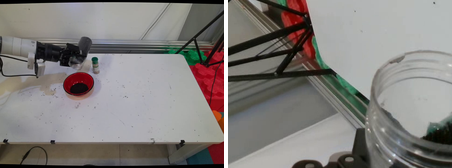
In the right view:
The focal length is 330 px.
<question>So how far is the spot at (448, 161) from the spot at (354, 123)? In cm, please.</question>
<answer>74.2 centimeters</answer>
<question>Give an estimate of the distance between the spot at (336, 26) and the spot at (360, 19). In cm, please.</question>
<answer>12.3 centimeters</answer>
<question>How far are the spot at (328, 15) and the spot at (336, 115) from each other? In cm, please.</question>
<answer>38.3 centimeters</answer>
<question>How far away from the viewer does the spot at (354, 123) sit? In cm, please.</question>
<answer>86.9 centimeters</answer>
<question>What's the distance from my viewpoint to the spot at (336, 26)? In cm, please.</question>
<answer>67.6 centimeters</answer>
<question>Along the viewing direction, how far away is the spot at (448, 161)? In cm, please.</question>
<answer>13.1 centimeters</answer>
